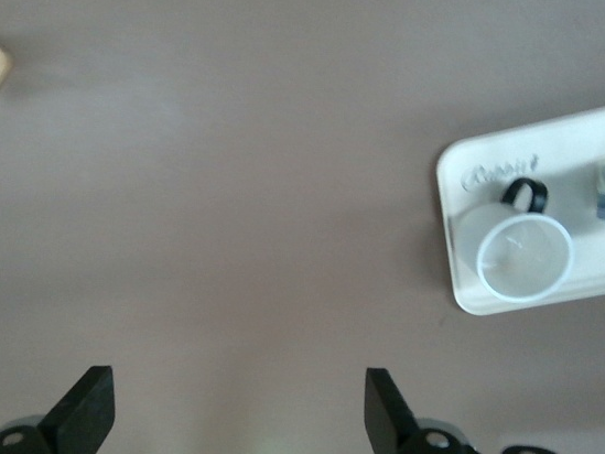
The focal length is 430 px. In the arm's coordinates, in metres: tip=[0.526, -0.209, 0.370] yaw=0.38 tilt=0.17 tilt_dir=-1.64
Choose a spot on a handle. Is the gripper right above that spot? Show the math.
Handle: pixel (540, 194)
Where the gripper would land: (280, 206)
Offset right in the image ≈ 0.287 m
Offset up in the image ≈ 0.020 m
Image right, in the arm's axes = (cos(yaw), sin(yaw)) = (cos(0.38), sin(0.38)) = (0.929, 0.371)
Image up, in the arm's axes = (-sin(yaw), cos(yaw)) = (-0.371, 0.929)
Move = offset right × image right + offset up × image up = 0.287 × (0.929, 0.371) + 0.020 × (-0.371, 0.929) = (0.259, 0.125) m
New position = tip + move = (0.526, -0.209) + (0.259, 0.125) = (0.785, -0.084) m
Length of the move = √(0.259² + 0.125²) = 0.288 m
Lined up (within 0.02 m)? 0.288 ≥ 0.02, so no
